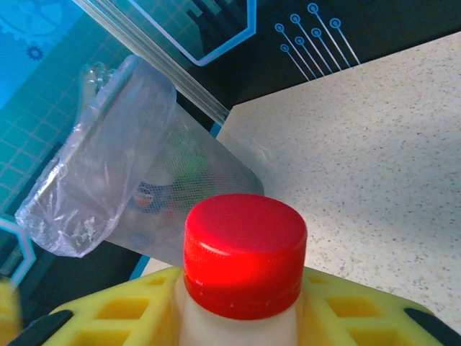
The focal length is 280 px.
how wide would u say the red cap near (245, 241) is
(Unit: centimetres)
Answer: 2.7 centimetres
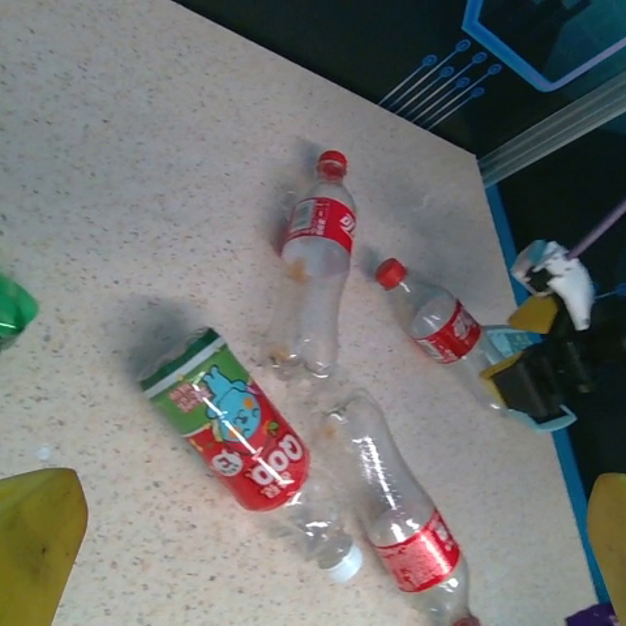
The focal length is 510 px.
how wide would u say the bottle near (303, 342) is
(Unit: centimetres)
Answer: 6.1 centimetres
